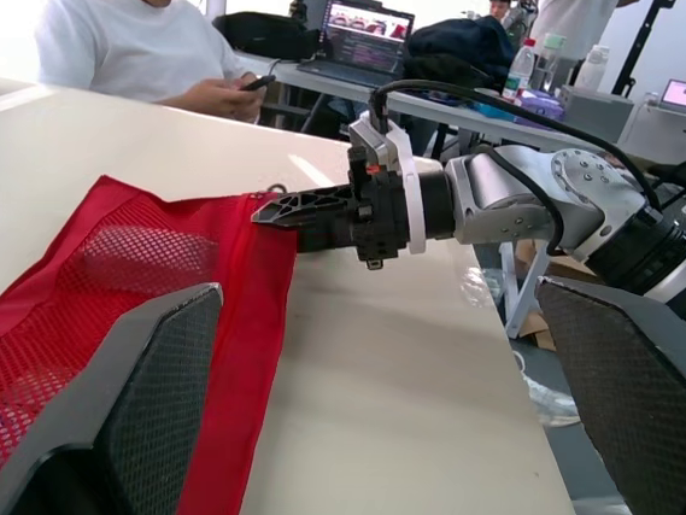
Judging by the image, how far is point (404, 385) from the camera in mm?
286

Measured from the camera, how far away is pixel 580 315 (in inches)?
3.50

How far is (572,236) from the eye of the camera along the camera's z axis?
31.4 centimetres

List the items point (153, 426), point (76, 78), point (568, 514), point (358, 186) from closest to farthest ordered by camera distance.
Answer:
point (153, 426) → point (568, 514) → point (358, 186) → point (76, 78)

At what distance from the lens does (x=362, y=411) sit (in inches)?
10.34

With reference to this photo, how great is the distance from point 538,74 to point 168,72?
1.05 meters

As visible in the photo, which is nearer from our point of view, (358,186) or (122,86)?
(358,186)

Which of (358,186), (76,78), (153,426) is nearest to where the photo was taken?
(153,426)

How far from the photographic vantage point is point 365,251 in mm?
325

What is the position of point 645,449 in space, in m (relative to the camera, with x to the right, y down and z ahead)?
(0.044, 0.028, 0.070)

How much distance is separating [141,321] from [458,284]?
342 mm

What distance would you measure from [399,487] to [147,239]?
0.21 meters

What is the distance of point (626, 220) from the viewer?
11.94 inches

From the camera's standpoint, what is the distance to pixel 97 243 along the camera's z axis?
0.30m

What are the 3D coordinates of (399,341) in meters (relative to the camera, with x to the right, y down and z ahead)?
(0.037, 0.056, 0.317)

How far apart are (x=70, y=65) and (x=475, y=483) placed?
0.97 metres

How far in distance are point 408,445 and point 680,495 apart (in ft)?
0.65

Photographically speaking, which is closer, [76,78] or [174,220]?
[174,220]

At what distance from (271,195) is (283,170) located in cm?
18.7

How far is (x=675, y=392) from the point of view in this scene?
0.06m

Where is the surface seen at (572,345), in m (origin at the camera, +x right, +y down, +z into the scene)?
(0.044, 0.017, 0.092)

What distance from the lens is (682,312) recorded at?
297 mm

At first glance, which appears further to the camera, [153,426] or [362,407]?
[362,407]
